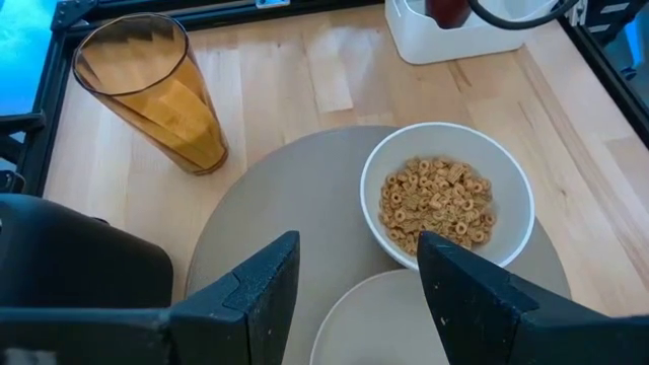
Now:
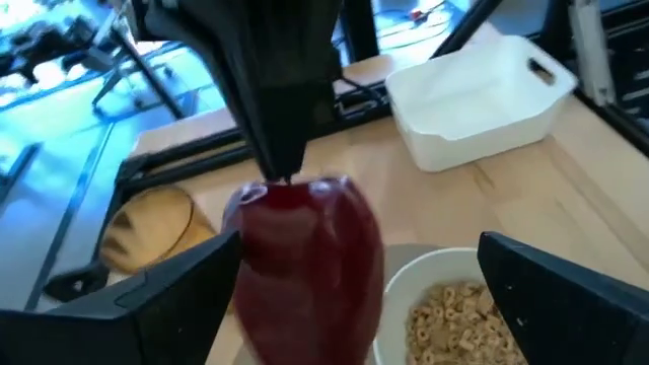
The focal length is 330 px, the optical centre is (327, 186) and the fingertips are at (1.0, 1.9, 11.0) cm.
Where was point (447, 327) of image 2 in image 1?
[420, 192]
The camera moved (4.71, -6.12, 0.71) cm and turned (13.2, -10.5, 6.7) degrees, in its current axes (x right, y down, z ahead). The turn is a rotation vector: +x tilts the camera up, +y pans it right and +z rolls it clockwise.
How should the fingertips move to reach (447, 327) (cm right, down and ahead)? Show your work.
Same point in image 1: (420, 192)
Lens distortion: small
Without the rotation = (420, 192) rotated by (-13.2, 10.5, -6.7) degrees = (498, 257)
Shift in y = 257 - 327 = -70 px
Pixels from centre = 257 - 186 = 71 px
Depth = (focal length × move down - pixels from centre × move ahead) / shift = (330 × (-6.12) - 71 × 0.71) / (-70) = (-2019.6 - 50.41) / (-70) = -2070.01 / (-70) = 29.6 cm
Right of the camera ≈ 10.9 cm
Down from the camera ≈ 12.9 cm
From the fingertips = (right, down, depth) - fingertips = (10.9, 12.9, 29.6) - (1.0, 1.9, 11.0) = (9.9, 11.0, 18.6) cm
Is that point where the fingertips would close? no
